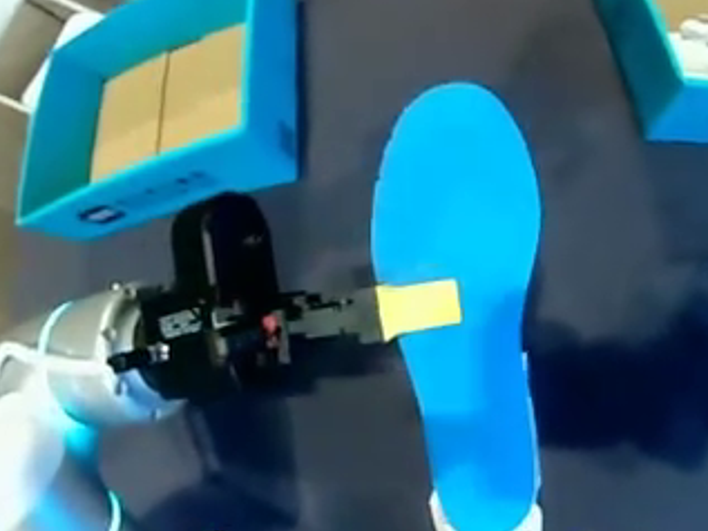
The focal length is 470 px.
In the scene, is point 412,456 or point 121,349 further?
point 412,456

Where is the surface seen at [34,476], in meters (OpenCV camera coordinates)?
(-0.202, 0.113, 0.220)

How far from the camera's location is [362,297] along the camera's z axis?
0.731 ft

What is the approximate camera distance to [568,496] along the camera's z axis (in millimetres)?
417

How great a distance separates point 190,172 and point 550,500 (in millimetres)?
532

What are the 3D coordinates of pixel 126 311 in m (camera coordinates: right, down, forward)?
(-0.144, 0.022, 0.272)

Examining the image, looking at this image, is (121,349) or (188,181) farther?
(188,181)

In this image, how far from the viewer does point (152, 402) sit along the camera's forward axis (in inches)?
10.66

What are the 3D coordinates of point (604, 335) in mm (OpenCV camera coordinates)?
(261, 64, 440)

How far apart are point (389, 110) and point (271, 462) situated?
1.453 ft

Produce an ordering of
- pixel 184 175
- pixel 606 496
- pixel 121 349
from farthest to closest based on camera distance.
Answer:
pixel 184 175
pixel 606 496
pixel 121 349

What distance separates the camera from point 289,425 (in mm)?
515

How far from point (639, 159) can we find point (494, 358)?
0.388 metres

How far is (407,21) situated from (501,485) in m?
0.568

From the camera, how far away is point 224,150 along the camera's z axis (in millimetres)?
463

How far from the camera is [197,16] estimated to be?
1.957ft

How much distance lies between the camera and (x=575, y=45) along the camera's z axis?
50.5 centimetres

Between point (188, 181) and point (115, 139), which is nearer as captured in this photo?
point (188, 181)

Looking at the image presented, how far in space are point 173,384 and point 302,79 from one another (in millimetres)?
464

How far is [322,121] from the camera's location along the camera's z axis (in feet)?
1.875

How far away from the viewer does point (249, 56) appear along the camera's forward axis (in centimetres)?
45.1

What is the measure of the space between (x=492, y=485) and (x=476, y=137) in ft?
0.625

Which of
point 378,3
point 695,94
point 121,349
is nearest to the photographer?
point 121,349
